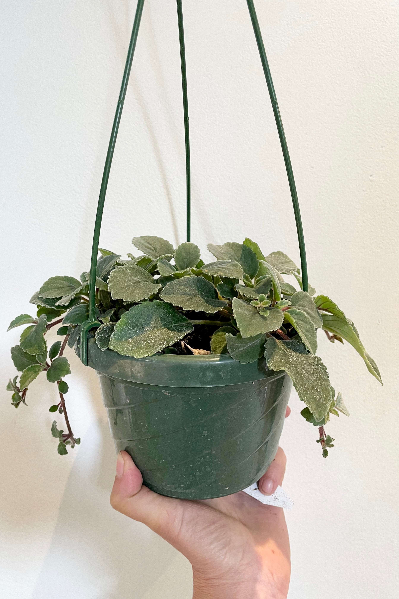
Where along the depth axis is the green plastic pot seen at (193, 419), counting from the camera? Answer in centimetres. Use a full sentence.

The estimated depth of the green plastic pot seen at (193, 419) from the camera is 35 centimetres.

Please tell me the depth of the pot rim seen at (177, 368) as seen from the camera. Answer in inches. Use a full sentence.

The distance from the camera to the pot rim seen at (177, 368) is 12 inches.

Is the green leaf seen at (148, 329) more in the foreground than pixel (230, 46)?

Yep.

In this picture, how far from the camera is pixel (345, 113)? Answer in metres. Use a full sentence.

Pixel (345, 113) appears at a camera distance of 0.52 metres.

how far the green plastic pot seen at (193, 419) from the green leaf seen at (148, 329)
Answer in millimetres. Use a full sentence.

As the crow flies, the green plastic pot seen at (193, 419) to the green leaf seen at (148, 329) is 74 millimetres.

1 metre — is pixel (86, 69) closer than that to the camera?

Yep.

